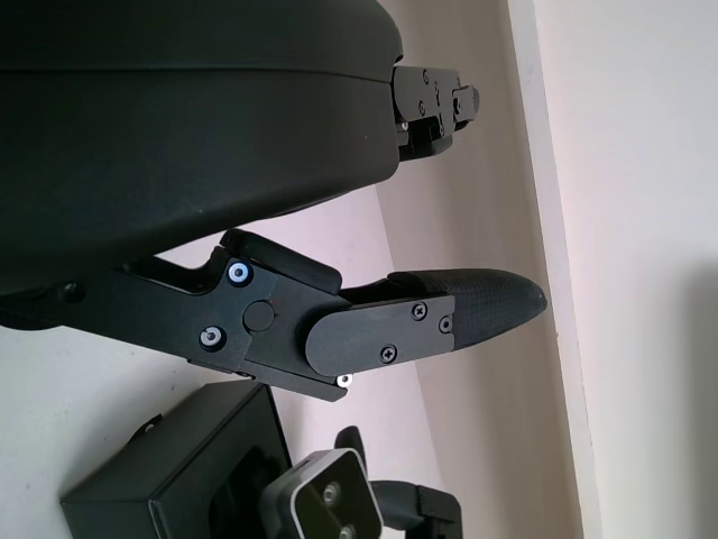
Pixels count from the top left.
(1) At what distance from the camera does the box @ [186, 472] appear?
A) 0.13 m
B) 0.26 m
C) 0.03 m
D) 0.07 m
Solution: A
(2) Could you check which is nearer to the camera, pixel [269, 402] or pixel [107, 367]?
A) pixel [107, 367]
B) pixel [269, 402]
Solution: A
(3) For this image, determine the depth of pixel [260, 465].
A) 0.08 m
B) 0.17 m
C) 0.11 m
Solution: B
